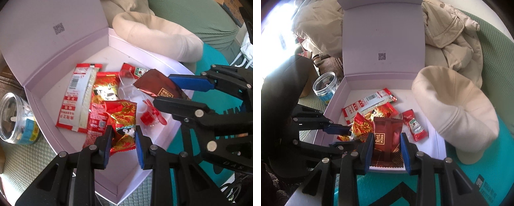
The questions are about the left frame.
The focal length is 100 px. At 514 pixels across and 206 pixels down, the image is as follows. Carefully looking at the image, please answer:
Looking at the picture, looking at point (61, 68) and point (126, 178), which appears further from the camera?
point (61, 68)

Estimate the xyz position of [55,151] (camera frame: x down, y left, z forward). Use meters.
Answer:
(0.052, 0.074, 0.078)

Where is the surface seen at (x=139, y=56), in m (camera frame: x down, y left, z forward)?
(-0.100, -0.028, 0.204)

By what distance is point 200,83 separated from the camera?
8.8cm

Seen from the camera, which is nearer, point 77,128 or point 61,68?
point 77,128

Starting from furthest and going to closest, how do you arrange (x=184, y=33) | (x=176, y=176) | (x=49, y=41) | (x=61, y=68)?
(x=184, y=33)
(x=61, y=68)
(x=49, y=41)
(x=176, y=176)

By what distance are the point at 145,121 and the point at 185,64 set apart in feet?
0.489

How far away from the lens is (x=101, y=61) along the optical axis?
0.206 metres

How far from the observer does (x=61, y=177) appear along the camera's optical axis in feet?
0.134

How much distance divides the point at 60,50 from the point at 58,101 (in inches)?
3.73

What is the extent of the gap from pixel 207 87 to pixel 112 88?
130 millimetres

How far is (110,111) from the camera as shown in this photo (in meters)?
0.105

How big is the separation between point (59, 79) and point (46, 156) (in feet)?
0.498

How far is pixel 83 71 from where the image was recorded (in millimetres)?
177

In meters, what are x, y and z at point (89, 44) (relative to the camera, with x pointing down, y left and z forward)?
(-0.125, 0.079, 0.179)

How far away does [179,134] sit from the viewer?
16.2cm

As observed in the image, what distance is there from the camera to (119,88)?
15.9 centimetres

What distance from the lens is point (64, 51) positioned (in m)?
0.144

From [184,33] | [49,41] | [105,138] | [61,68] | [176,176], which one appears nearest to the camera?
[176,176]

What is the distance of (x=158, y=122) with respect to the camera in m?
0.161

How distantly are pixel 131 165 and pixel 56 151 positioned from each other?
0.346 ft

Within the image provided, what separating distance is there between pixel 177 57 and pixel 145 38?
0.191 feet

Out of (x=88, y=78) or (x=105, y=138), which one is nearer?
(x=105, y=138)
